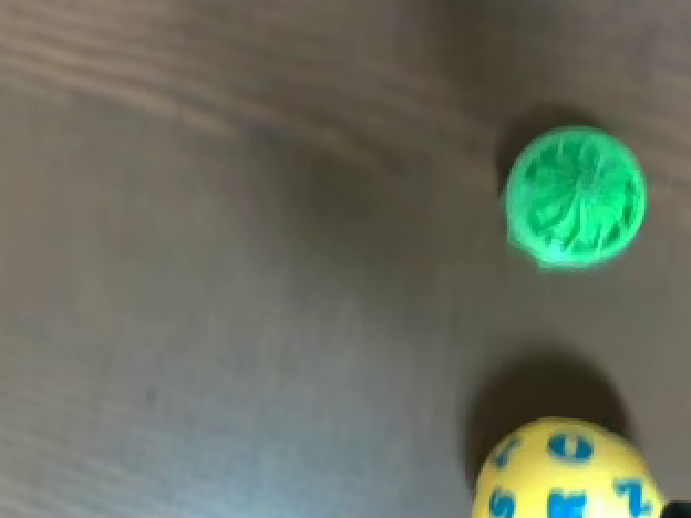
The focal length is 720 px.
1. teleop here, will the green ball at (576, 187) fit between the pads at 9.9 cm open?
Yes
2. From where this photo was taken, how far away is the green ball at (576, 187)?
26.8 cm
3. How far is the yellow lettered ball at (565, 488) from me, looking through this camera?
22.6 cm
